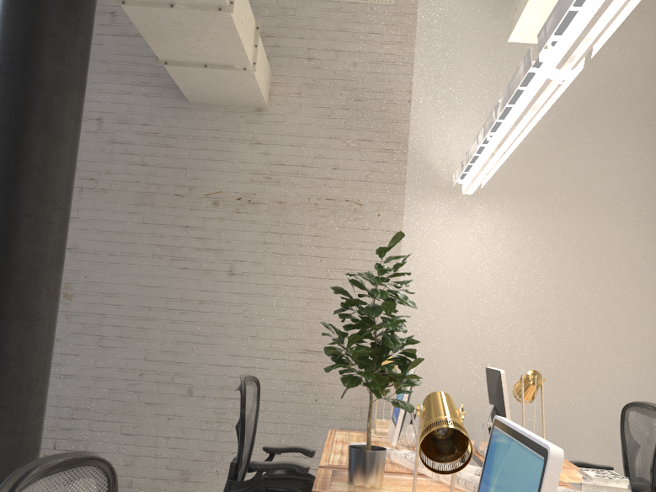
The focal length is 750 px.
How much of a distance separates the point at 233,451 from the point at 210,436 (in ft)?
0.65

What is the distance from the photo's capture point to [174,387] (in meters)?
5.43

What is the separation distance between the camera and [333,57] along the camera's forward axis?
224 inches

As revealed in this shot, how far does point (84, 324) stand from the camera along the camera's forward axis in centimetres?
551

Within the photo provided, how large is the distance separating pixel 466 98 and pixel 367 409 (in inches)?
95.4

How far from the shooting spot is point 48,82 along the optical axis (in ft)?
14.1

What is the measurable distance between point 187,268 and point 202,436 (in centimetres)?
122

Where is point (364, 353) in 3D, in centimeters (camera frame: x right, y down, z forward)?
(15, 44, 306)

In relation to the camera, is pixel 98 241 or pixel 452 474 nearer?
pixel 452 474

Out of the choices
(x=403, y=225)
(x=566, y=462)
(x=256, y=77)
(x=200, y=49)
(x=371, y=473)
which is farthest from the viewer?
(x=403, y=225)

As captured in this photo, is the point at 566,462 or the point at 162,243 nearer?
the point at 566,462

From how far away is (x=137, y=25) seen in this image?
14.0 ft

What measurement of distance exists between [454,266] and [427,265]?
0.20 meters

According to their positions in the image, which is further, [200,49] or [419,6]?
[419,6]

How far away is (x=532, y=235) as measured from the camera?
5.46 metres

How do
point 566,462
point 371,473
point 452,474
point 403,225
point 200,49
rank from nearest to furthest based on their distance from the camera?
1. point 452,474
2. point 371,473
3. point 566,462
4. point 200,49
5. point 403,225

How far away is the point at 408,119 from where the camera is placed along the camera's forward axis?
5.60m

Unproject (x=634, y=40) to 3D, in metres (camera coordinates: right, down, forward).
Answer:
(2.34, -1.57, 5.61)

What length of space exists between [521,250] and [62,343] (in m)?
3.42

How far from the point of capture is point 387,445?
431cm

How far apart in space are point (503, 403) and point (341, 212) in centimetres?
204

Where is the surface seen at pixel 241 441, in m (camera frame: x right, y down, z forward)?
(-0.44, 0.99, 3.82)

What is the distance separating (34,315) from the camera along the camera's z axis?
4200 mm
